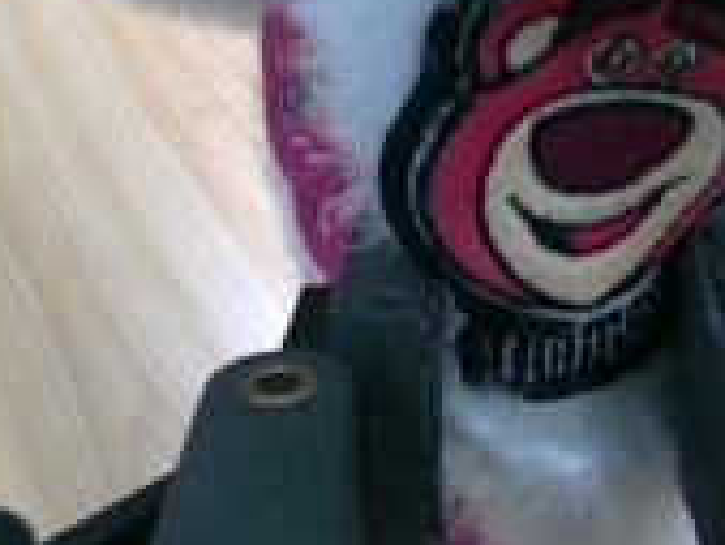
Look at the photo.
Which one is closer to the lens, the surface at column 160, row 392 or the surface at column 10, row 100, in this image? The surface at column 160, row 392
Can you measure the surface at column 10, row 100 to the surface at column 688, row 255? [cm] 34.2 centimetres
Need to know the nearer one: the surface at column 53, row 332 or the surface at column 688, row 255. The surface at column 688, row 255
